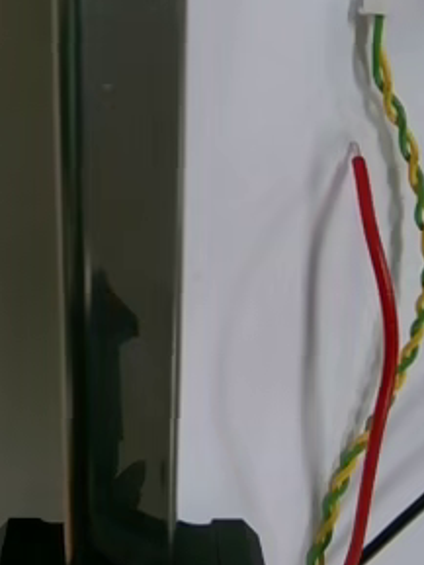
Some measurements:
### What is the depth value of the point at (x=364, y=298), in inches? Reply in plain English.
From the lens, the point at (x=364, y=298) is about 5.1 inches away.

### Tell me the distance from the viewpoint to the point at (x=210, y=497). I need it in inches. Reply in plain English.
The point at (x=210, y=497) sits 5.2 inches from the camera.

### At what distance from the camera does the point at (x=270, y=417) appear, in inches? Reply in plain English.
The point at (x=270, y=417) lies at roughly 5.2 inches from the camera.

